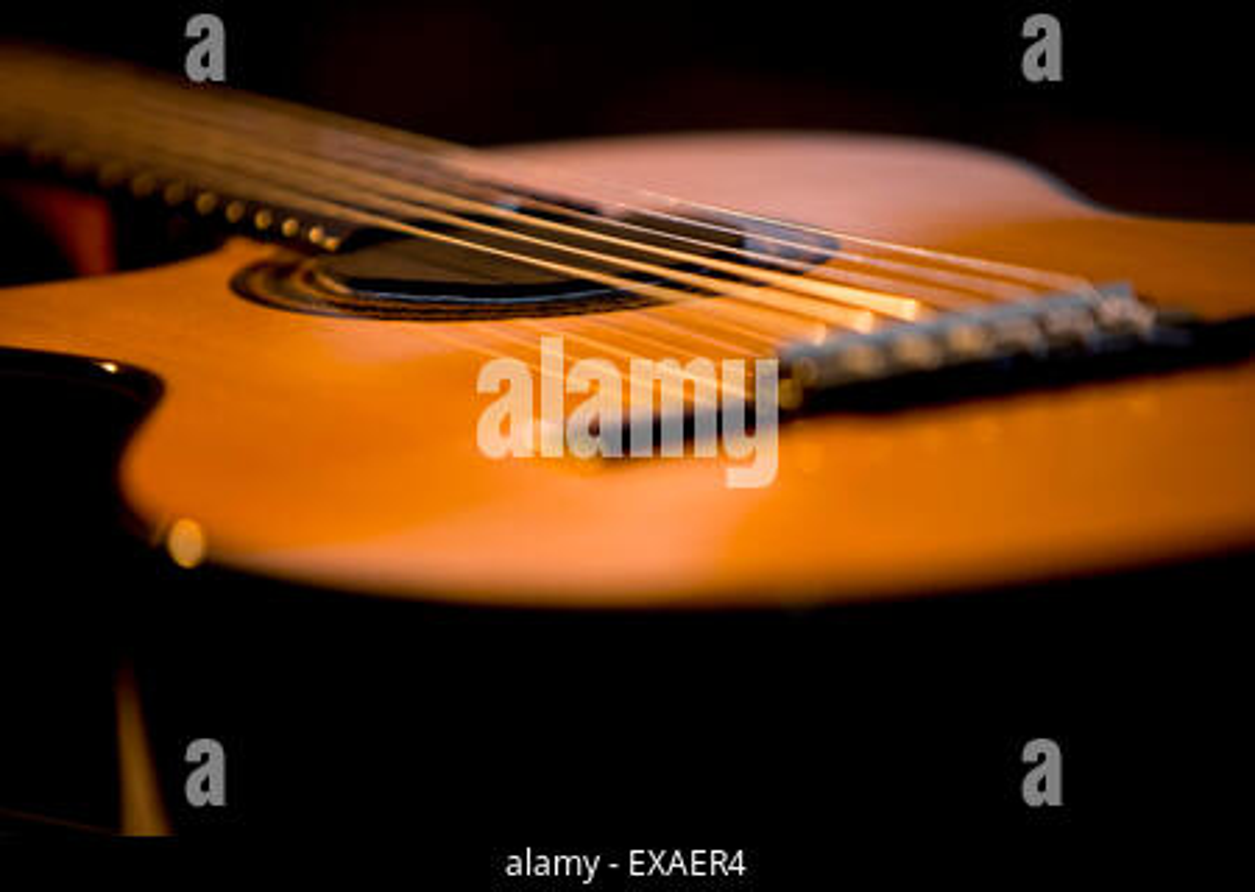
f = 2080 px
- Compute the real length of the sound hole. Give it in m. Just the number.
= 0.130
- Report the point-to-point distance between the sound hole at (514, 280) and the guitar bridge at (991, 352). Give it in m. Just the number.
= 0.117
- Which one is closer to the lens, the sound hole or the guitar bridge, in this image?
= guitar bridge
